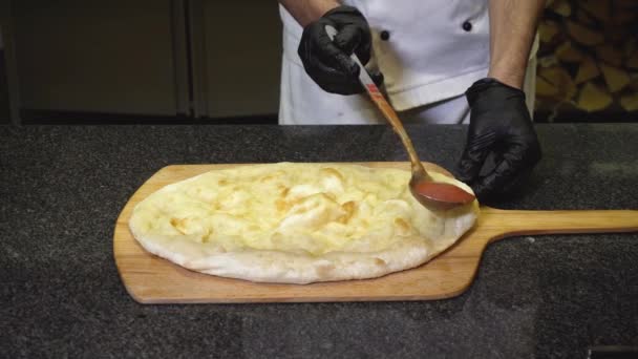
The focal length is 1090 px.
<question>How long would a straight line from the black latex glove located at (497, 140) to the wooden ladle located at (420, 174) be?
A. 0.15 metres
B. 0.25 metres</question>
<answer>A</answer>
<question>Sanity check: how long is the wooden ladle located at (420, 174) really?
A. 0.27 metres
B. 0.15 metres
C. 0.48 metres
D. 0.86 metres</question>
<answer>A</answer>
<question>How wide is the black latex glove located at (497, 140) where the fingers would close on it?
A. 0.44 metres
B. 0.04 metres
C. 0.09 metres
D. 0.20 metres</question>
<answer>C</answer>
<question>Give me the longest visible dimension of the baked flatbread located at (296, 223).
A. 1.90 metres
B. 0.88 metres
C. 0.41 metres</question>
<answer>C</answer>
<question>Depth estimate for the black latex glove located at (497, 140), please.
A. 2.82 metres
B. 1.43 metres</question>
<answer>B</answer>
